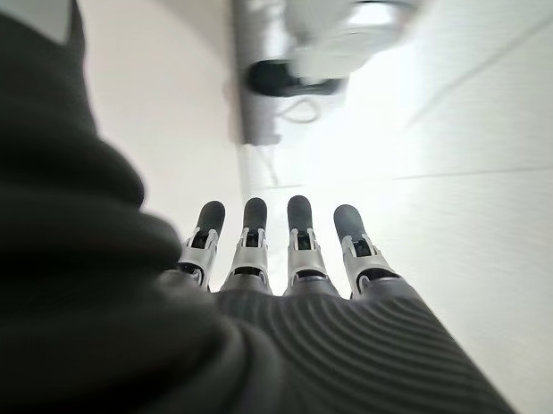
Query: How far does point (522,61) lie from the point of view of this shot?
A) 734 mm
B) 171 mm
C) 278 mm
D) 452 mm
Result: D) 452 mm
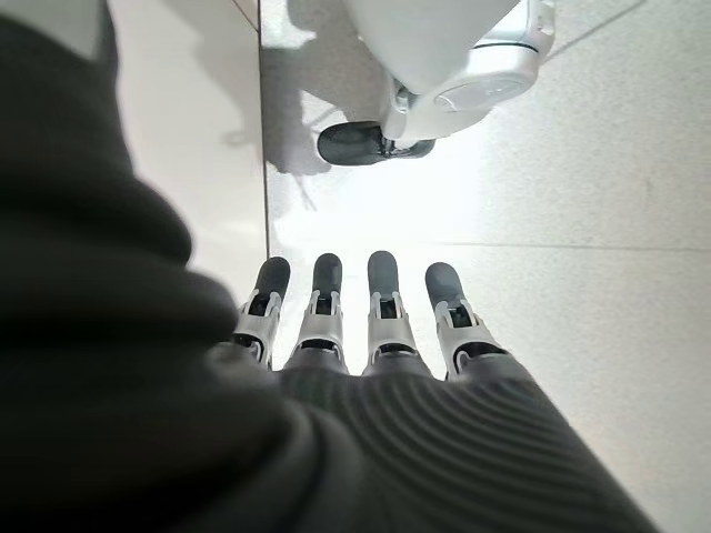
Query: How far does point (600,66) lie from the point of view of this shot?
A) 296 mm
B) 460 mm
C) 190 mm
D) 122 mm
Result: B) 460 mm
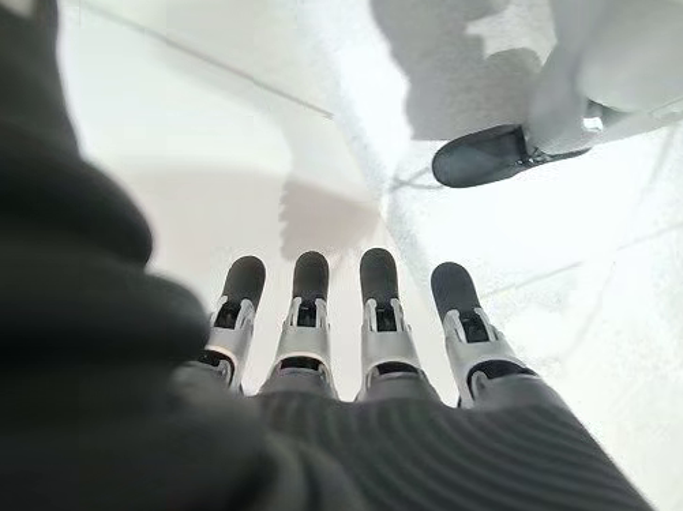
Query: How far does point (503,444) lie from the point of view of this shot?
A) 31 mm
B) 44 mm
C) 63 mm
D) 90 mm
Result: C) 63 mm
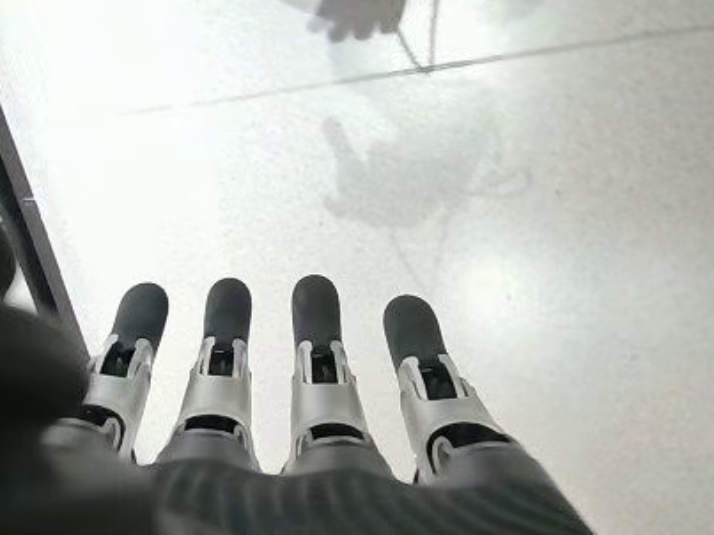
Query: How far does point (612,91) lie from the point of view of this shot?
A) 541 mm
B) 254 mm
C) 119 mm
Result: A) 541 mm
